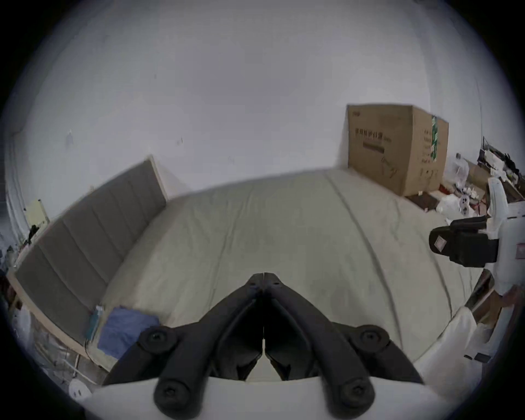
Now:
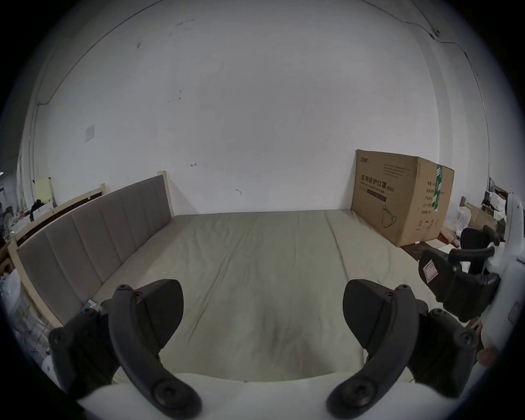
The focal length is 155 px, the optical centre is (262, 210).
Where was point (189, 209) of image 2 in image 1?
[182, 188]
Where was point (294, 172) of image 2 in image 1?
[285, 133]
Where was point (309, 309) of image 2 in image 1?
[328, 265]
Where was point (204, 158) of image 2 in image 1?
[189, 133]
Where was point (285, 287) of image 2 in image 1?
[298, 247]
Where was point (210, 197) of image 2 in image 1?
[202, 172]
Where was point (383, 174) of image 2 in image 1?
[378, 125]
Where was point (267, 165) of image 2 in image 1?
[256, 129]
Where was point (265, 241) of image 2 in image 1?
[268, 204]
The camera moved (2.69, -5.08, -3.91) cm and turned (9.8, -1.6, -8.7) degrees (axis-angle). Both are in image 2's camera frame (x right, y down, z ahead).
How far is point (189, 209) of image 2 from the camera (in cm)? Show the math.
Same point in image 1: (182, 188)
Lens distortion: too large to triangulate
Depth ≈ 119.0 cm
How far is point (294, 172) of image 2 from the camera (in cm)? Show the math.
Same point in image 1: (285, 133)
Lens distortion: too large to triangulate
Depth ≈ 109.8 cm
